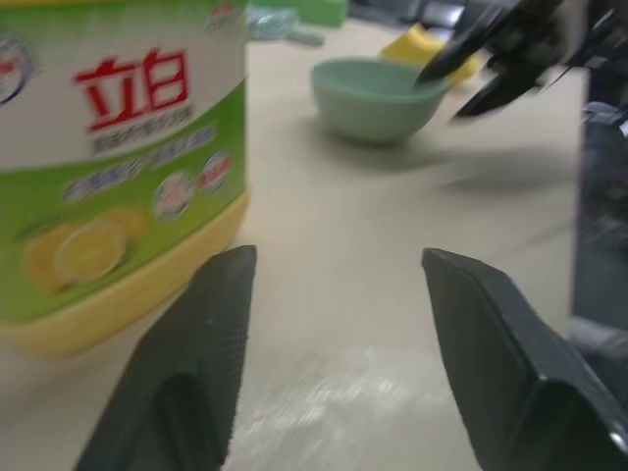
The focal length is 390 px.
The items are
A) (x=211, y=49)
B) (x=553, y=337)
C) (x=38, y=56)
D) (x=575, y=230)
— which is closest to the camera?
(x=553, y=337)

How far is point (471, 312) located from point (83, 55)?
4.88 inches

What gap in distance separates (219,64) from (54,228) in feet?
0.28

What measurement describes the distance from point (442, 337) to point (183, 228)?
130 mm

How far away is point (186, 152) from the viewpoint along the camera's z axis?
0.517 ft

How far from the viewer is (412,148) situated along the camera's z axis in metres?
0.35

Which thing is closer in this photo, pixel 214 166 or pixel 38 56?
pixel 38 56

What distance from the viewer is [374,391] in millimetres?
181

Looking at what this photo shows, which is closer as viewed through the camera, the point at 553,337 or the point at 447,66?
the point at 553,337

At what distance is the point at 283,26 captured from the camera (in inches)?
24.36

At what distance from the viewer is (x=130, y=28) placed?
11.7 centimetres

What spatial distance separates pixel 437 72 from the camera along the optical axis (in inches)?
13.59

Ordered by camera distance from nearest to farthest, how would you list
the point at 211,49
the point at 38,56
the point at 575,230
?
the point at 38,56 < the point at 211,49 < the point at 575,230

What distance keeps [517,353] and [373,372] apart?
0.447ft

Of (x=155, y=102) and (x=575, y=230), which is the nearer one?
(x=155, y=102)

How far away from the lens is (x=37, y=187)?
0.12 m

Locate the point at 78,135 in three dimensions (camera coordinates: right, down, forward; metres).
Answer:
(-0.074, -0.032, 0.121)

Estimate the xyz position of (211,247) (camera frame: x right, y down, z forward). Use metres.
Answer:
(-0.053, 0.006, 0.203)

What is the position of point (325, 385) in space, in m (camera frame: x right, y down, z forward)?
(0.006, 0.071, 0.183)

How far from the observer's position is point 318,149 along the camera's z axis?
13.73 inches

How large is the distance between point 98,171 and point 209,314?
0.09m

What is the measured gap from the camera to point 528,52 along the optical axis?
0.965 ft

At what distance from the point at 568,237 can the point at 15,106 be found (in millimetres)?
318
